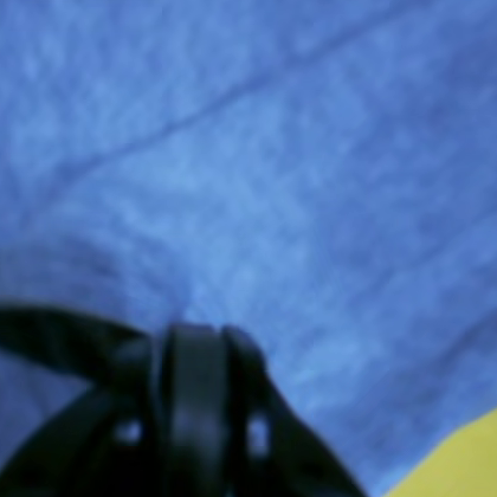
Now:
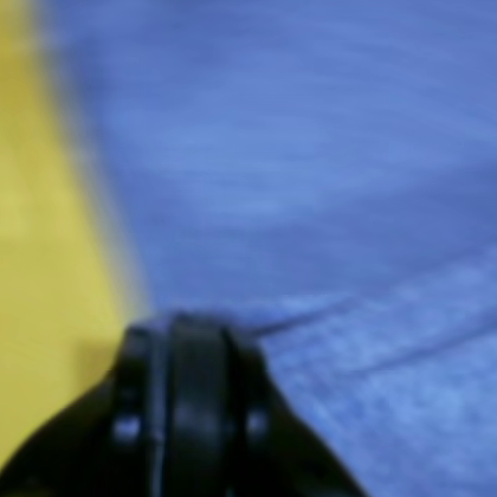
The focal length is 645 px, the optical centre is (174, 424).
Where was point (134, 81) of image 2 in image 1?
out of view
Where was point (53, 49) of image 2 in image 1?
out of view
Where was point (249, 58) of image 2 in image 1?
out of view
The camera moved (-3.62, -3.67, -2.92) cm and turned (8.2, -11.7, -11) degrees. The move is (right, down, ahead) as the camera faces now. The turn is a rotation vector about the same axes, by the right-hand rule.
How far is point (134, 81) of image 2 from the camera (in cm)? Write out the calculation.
In image 1: out of view, so can't triangulate
Depth by eye ≈ 21.0 cm
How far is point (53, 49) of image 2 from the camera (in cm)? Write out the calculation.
In image 1: out of view, so can't triangulate
Depth by eye ≈ 21.7 cm
